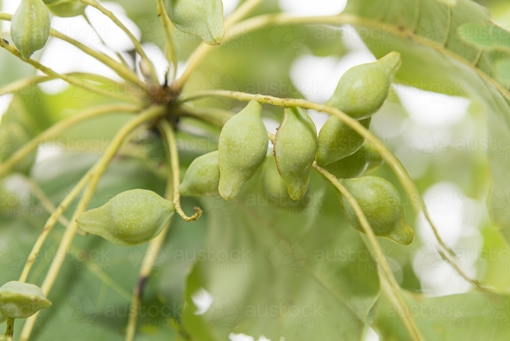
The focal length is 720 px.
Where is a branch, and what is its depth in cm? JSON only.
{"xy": [378, 148], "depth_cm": 13.5}
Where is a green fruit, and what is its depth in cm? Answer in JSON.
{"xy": [241, 149], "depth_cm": 13.8}
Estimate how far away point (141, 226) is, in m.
0.148
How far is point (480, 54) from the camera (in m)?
0.179
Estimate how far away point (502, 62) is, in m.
0.171
